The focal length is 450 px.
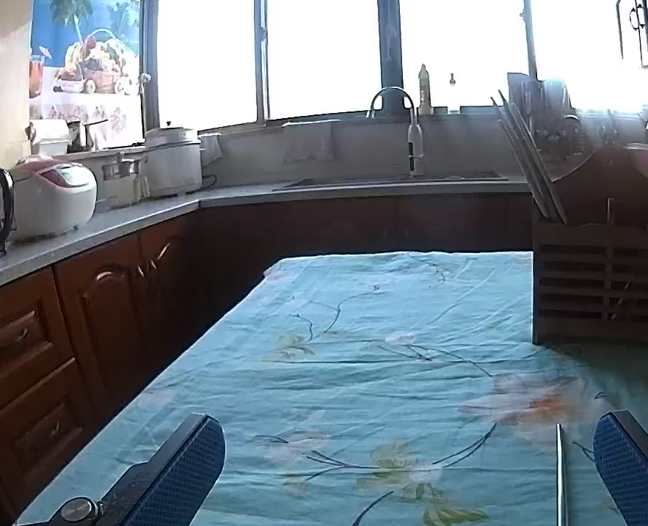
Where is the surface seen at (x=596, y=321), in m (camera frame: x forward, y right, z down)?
(0.353, 0.244, 0.052)

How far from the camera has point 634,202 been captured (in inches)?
13.98

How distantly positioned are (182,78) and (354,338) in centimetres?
227.6

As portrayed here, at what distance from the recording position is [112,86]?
2001mm

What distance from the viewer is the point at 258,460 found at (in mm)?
271

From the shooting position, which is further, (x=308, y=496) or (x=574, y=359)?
(x=574, y=359)

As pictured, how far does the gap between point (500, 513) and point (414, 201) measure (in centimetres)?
126.1

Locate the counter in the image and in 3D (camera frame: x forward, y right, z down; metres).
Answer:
(243, 196), at (1.540, -0.282, -0.229)

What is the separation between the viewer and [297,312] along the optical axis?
20.78 inches

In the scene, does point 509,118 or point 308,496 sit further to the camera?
point 509,118

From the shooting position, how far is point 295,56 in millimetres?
2109

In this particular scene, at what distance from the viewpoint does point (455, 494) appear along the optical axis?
21.9cm

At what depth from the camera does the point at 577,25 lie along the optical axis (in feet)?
5.590

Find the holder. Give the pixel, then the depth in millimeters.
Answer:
(607,281), 339 millimeters

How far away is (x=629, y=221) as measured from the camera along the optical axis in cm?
34.9

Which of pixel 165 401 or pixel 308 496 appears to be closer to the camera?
pixel 308 496

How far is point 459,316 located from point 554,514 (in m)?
0.290

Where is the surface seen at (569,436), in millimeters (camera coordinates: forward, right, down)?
(246, 155, 113)

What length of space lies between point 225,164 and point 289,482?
2006 millimetres
